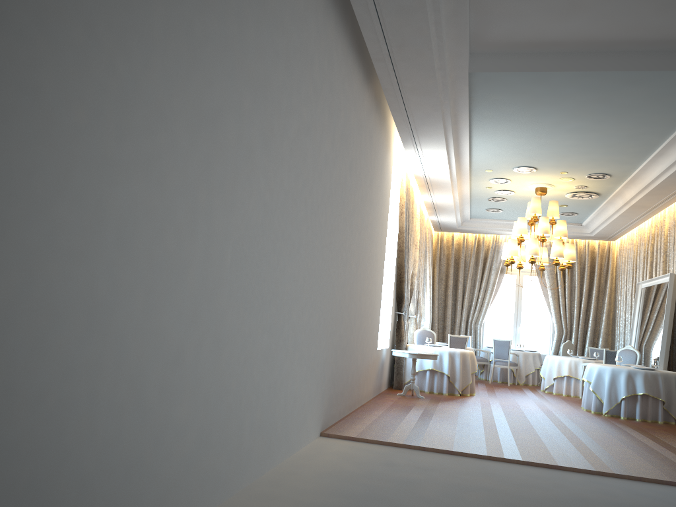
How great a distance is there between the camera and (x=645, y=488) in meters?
5.17

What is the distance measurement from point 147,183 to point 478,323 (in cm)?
1494

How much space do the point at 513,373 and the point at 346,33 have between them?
11036mm

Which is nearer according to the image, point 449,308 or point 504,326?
point 449,308

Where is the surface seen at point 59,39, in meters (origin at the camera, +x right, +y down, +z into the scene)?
(-0.98, -0.75, 2.06)

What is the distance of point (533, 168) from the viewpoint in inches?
427

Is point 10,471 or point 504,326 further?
point 504,326

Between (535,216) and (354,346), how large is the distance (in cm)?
595

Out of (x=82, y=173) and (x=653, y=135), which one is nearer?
(x=82, y=173)

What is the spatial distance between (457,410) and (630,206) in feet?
20.6

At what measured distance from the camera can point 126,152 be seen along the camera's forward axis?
2.49 m

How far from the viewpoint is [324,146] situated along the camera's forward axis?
18.3ft

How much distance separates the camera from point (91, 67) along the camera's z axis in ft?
7.33

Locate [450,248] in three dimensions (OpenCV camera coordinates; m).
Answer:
(3.31, -0.15, 17.20)

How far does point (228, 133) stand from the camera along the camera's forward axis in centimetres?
347

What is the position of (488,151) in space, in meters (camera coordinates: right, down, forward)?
(2.60, -1.77, 10.14)

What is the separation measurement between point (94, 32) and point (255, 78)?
1651 millimetres

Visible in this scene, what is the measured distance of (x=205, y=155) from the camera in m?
3.20

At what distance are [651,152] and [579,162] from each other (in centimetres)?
119

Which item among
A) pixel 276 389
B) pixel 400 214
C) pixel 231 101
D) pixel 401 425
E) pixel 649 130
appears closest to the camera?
pixel 231 101

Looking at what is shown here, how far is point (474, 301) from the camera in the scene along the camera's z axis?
16789 millimetres

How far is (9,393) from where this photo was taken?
1939mm

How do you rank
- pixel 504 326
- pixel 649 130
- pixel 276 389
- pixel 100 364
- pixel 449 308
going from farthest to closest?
pixel 504 326 → pixel 449 308 → pixel 649 130 → pixel 276 389 → pixel 100 364
